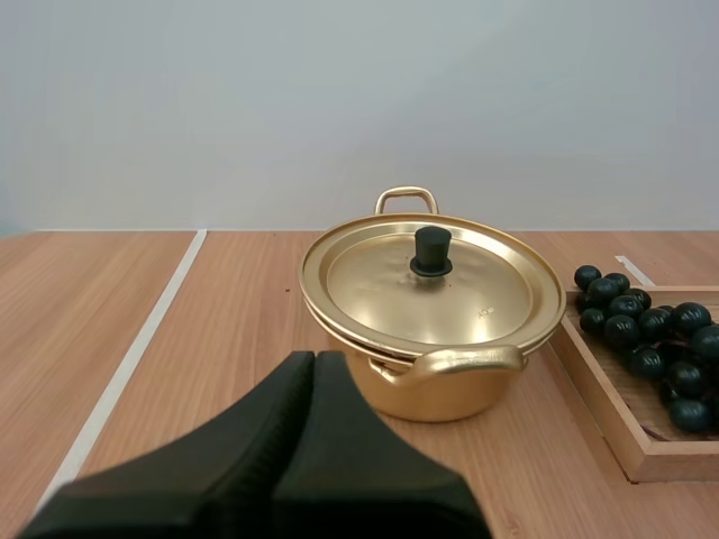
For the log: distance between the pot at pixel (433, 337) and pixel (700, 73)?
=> Best guess: 0.412 metres.
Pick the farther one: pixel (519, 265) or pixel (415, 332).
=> Pixel (519, 265) is the more distant one.
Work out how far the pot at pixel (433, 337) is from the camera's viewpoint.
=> Roughly 0.236 metres from the viewpoint.
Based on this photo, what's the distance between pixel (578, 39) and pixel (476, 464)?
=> I'd say 0.381 metres.
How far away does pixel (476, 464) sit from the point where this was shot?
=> About 0.250 metres from the camera.
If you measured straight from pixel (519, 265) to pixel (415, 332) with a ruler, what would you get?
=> They're about 0.110 metres apart.
